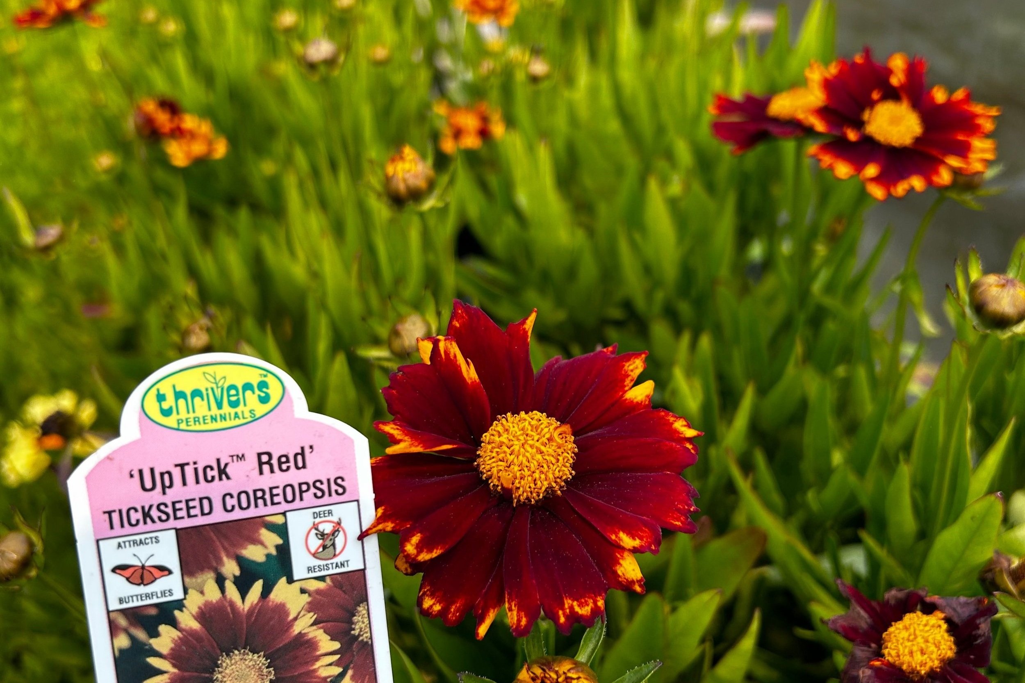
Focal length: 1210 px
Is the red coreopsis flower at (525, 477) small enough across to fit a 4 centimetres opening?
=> no
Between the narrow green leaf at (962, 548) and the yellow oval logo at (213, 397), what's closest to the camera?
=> yellow oval logo
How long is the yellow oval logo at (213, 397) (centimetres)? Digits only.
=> 2.3
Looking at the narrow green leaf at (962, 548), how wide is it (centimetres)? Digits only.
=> 1.1
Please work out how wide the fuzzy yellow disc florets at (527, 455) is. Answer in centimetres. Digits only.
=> 1.6
